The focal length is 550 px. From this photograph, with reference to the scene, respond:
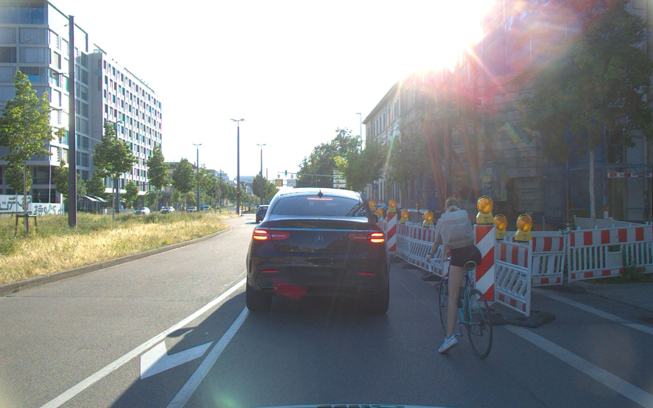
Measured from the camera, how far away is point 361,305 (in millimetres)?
7959

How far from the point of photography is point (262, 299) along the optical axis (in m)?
7.61

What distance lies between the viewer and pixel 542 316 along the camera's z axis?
735 cm

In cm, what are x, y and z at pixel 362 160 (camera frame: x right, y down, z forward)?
(242, -301, 4356)

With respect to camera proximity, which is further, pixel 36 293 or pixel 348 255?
pixel 36 293

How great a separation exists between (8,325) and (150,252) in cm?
862

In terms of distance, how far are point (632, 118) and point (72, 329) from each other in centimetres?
1140

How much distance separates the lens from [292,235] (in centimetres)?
703

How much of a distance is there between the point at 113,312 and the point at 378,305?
12.1ft

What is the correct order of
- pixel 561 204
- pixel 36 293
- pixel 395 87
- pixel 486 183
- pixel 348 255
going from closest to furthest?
pixel 348 255 → pixel 36 293 → pixel 486 183 → pixel 561 204 → pixel 395 87

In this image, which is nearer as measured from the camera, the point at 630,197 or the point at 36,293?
the point at 36,293

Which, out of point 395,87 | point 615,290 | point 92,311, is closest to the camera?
point 92,311

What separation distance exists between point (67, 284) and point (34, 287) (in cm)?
64

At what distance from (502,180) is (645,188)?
4476 mm

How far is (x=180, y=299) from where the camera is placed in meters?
8.75

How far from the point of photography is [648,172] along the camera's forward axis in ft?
49.6

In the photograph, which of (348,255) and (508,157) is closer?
(348,255)

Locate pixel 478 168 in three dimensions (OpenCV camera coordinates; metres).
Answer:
(4.17, -0.87, 15.57)

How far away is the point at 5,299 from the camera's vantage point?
8397mm

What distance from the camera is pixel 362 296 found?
7920mm

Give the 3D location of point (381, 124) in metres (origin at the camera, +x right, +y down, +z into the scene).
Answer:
(5.68, -8.31, 62.81)

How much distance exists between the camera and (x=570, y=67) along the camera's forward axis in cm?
1159

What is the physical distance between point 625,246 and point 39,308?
11.9 meters
